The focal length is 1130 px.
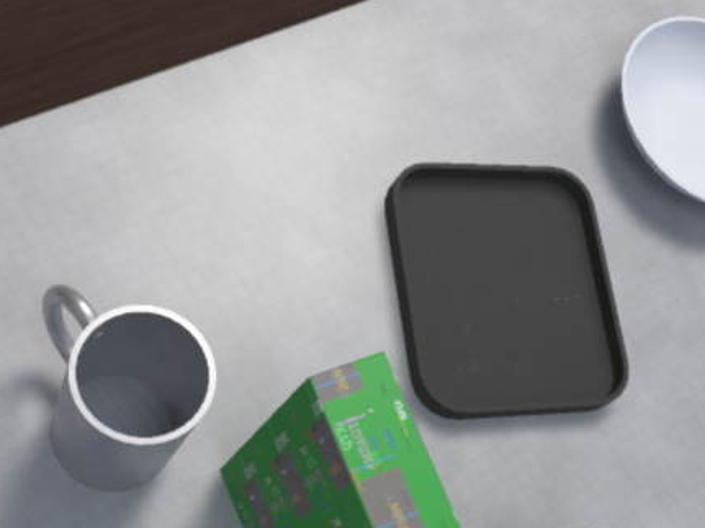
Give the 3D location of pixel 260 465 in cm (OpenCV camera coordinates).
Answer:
(-4.7, 10.3, 57.9)

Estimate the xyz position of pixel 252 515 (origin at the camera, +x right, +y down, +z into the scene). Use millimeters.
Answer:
(-54, 138, 616)

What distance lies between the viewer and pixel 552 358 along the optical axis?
74.3cm

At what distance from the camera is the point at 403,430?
49.1cm

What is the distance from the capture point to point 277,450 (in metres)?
0.55

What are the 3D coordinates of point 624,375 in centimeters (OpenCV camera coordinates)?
(17.9, 7.3, 74.0)

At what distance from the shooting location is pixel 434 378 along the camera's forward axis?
711 mm

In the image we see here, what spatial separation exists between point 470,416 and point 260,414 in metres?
0.13

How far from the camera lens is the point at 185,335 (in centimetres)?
56.4

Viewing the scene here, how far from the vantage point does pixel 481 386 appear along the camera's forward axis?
0.72 m

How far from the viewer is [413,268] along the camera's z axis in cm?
73.6

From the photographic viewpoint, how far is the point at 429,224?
75.3 centimetres

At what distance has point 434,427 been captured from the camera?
0.70 metres
